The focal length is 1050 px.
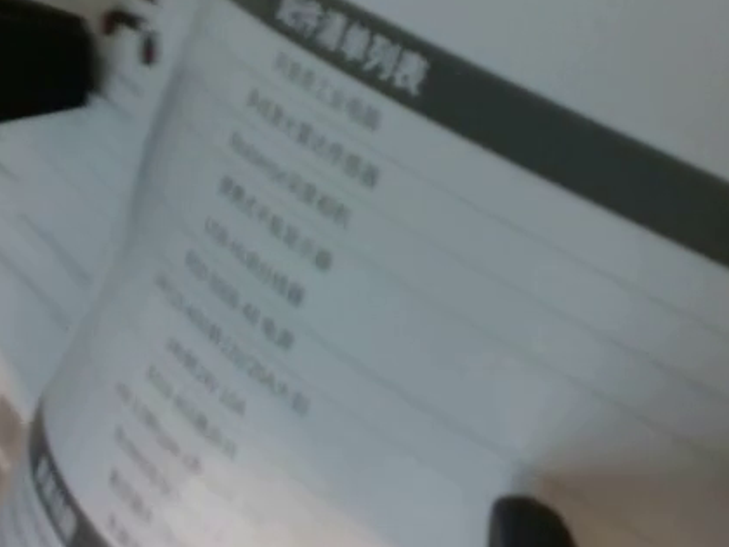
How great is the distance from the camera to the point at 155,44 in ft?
0.834

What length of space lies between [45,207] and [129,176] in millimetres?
34

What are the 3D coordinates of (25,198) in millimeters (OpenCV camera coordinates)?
(-93, -21, 287)

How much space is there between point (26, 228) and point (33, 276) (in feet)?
0.045

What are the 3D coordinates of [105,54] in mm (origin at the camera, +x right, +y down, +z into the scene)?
(-65, -55, 265)

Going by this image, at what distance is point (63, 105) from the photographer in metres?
0.260

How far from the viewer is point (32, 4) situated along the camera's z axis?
0.250m

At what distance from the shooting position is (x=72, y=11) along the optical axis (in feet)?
0.889

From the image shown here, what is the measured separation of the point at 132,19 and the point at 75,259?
0.212ft

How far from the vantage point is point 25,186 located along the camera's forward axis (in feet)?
0.941

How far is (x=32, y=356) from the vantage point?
11.40 inches

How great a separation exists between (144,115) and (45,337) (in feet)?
0.234

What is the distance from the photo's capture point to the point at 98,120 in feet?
0.880

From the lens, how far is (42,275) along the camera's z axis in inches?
11.24

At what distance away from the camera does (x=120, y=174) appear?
10.44 inches

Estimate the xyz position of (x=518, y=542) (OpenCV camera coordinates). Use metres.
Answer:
(0.015, 0.026, 0.104)
